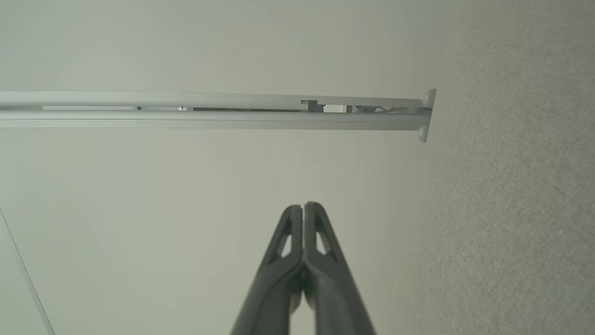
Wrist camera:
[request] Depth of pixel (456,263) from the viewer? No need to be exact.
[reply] ~26 centimetres
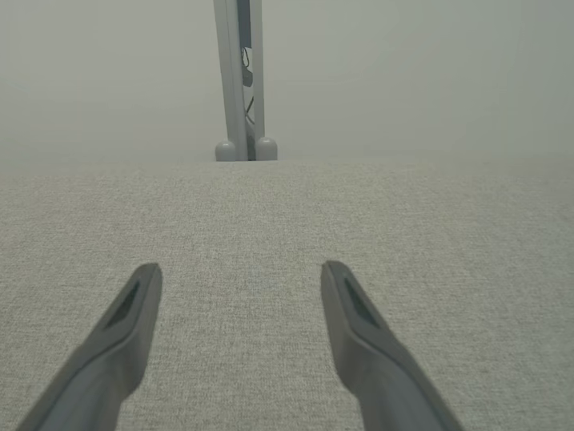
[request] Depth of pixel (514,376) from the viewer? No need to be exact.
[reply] ~18 centimetres
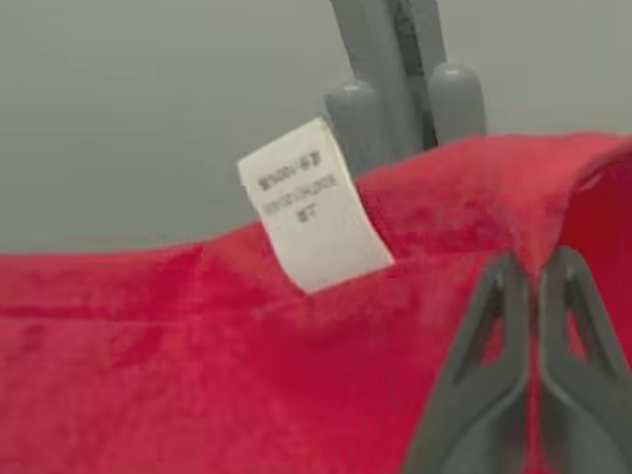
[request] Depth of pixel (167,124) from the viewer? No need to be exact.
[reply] ~59 centimetres
